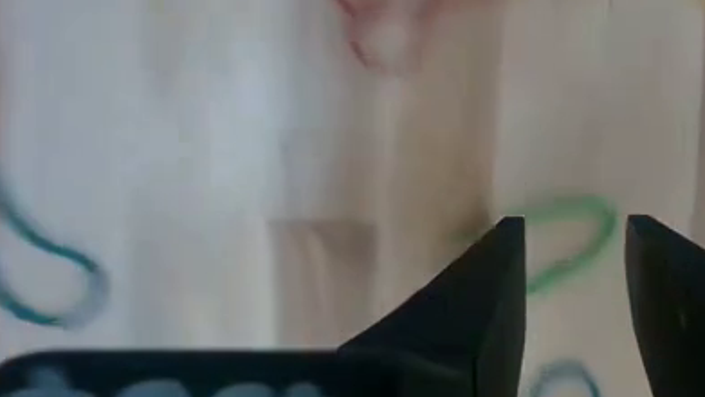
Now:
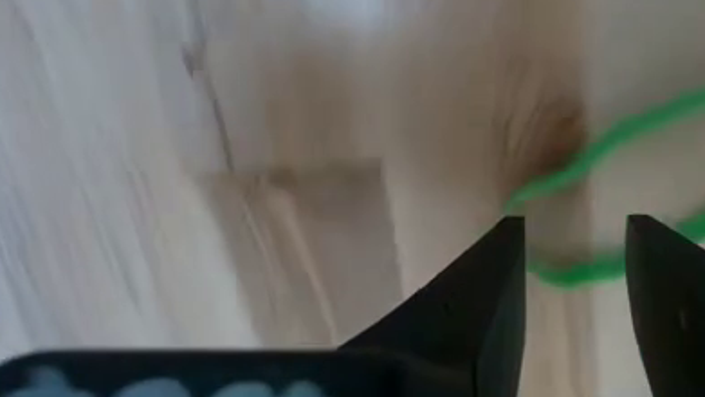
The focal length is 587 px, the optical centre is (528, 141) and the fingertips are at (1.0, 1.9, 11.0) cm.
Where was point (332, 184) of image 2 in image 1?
[347, 236]
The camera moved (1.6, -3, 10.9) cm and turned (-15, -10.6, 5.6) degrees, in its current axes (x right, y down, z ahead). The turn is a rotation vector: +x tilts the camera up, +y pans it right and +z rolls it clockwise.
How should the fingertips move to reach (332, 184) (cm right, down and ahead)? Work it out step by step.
Match in image 1: (347, 236)
Lens distortion: small
With the camera's turn undone = (347, 236) rotated by (15, 10.6, -5.6) degrees = (465, 92)
Parallax in x = 465 - 332 = 133 px
Pixels from centre = 465 - 528 = -63 px
Depth = (focal length * move right - pixels from centre * move ahead) / parallax = (587 * 1.6 - (-63) * 10.9) / 133 = (939.2 - (-686.7)) / 133 = 1625.9 / 133 = 12.2 cm
Right of the camera = (x - centre x) * depth / focal length = (332 - 528) * 12.2 / 587 = -4.1 cm
Down from the camera = (y - centre y) * depth / focal length = (184 - 141) * 12.2 / 587 = 0.9 cm
From the fingertips = (right, down, depth) - fingertips = (-4.1, 0.9, 12.2) - (1.0, 1.9, 11.0) = (-5.1, -1.0, 1.2) cm
Would the fingertips close on that exact spot? no
